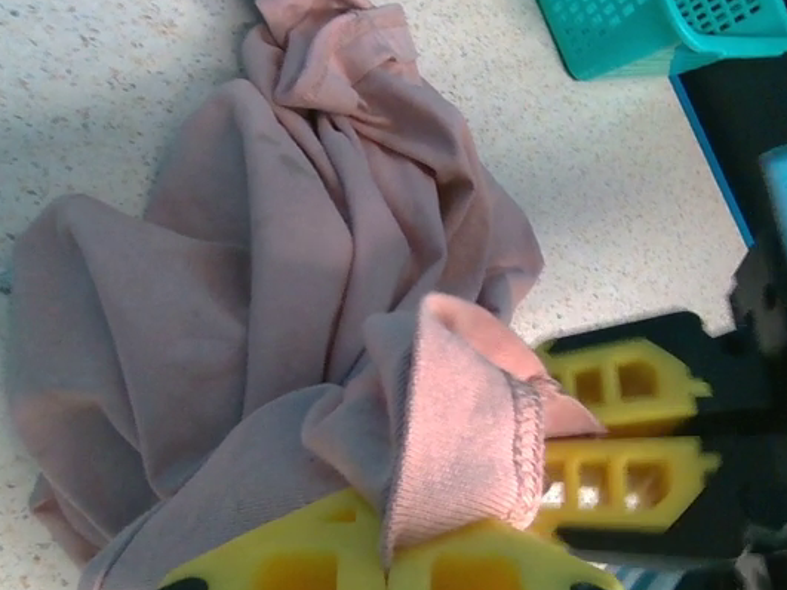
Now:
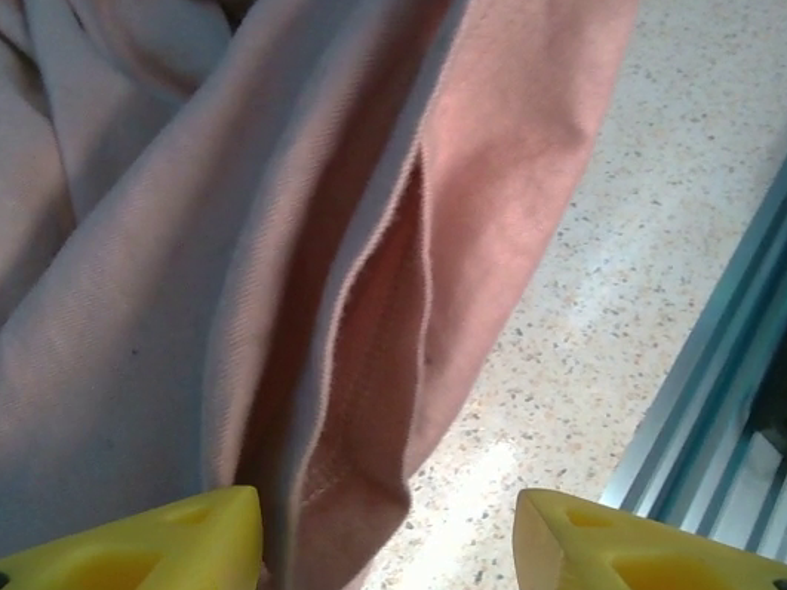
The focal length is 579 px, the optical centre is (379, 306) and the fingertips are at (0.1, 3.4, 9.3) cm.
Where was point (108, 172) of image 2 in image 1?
[377, 271]
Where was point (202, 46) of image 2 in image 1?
[427, 211]
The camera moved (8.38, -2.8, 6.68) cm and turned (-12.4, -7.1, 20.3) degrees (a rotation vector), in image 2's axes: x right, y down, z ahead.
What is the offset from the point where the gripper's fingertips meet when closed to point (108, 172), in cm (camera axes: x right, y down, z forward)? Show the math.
Match in image 1: (377, 271)
Lens distortion: small
Without the rotation = (377, 271) rotated by (12.4, 7.1, -20.3) degrees = (414, 134)
Parallax in x = 414 - 108 = 306 px
Pixels from centre = 414 - 379 = 35 px
Depth = (focal length * move right - pixels from centre * move ahead) / parallax = (579 * 8.38 - 35 * 6.68) / 306 = (4852.02 - 233.8) / 306 = 4618.22 / 306 = 15.1 cm
Right of the camera = (x - centre x) * depth / focal length = (108 - 379) * 15.1 / 579 = -7.1 cm
Down from the camera = (y - centre y) * depth / focal length = (172 - 306) * 15.1 / 579 = -3.5 cm
Offset = (right, down, depth) - fingertips = (-7.1, -3.5, 15.1) - (0.1, 3.4, 9.3) = (-7.2, -6.9, 5.8) cm
If I closed now, would that point be between the fingertips? no
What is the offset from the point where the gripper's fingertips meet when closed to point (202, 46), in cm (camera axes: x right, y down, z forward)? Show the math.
Match in image 1: (427, 211)
Lens distortion: small
Without the rotation = (427, 211) rotated by (12.4, 7.1, -20.3) degrees = (442, 50)
Parallax in x = 442 - 202 = 240 px
Pixels from centre = 442 - 379 = 63 px
Depth = (focal length * move right - pixels from centre * move ahead) / parallax = (579 * 8.38 - 63 * 6.68) / 240 = (4852.02 - 420.84) / 240 = 4431.18 / 240 = 18.5 cm
Right of the camera = (x - centre x) * depth / focal length = (202 - 379) * 18.5 / 579 = -5.7 cm
Down from the camera = (y - centre y) * depth / focal length = (46 - 306) * 18.5 / 579 = -8.3 cm
Offset = (right, down, depth) - fingertips = (-5.7, -8.3, 18.5) - (0.1, 3.4, 9.3) = (-5.8, -11.7, 9.2) cm
If I closed now, would that point be between the fingertips? no
